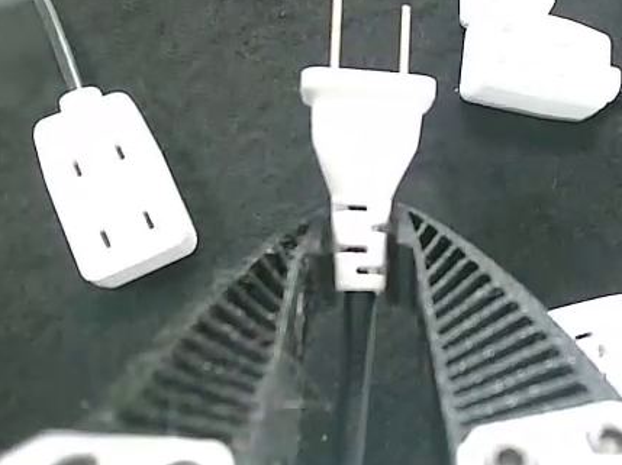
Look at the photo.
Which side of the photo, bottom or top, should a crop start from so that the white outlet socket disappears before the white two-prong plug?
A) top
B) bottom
B
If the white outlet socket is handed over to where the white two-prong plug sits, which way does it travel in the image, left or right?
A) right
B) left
A
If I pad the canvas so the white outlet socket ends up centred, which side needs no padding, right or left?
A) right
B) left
A
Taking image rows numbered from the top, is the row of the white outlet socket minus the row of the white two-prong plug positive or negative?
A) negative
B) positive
B
